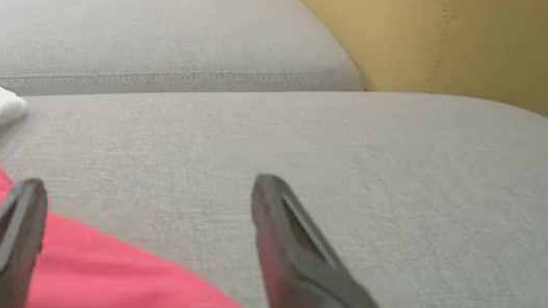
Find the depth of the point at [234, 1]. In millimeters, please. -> About 781 millimeters
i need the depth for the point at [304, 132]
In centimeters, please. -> About 39.2 centimeters
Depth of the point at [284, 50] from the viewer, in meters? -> About 0.653 meters
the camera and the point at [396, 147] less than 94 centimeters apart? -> Yes
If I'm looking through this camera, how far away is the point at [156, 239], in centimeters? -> About 25.6 centimeters
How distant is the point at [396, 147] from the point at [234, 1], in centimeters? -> About 47.3 centimeters
